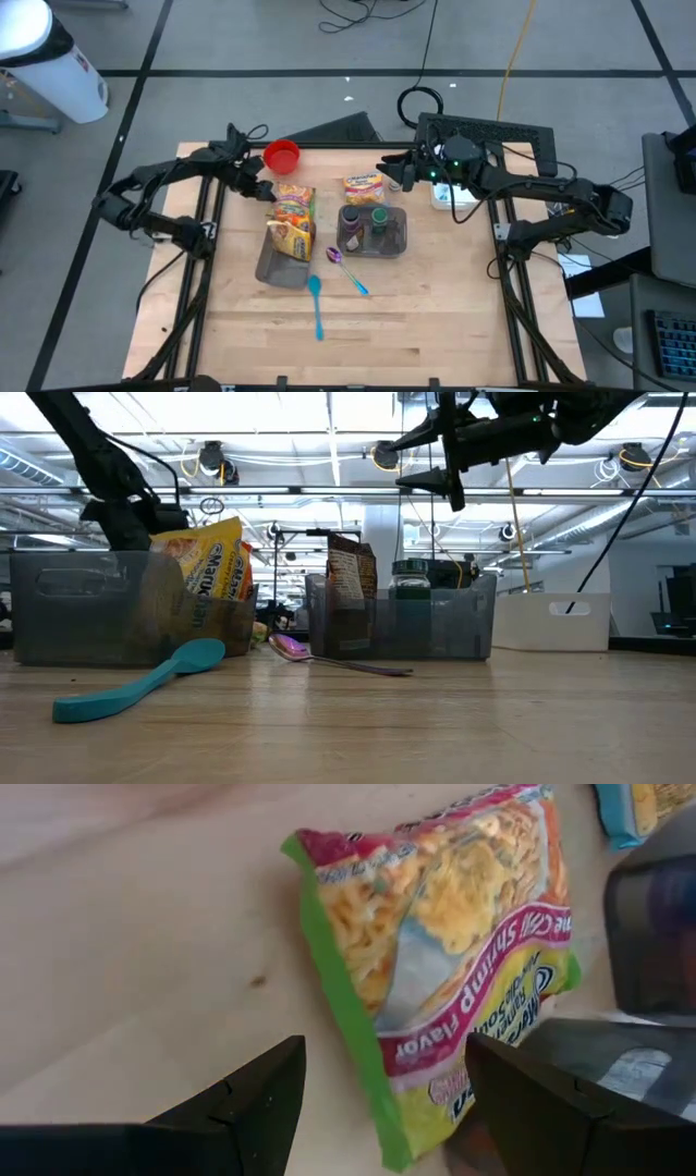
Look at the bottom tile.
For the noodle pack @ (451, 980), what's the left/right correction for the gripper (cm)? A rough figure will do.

right 2 centimeters

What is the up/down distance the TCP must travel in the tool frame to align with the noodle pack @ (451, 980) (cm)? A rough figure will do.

up 2 centimeters

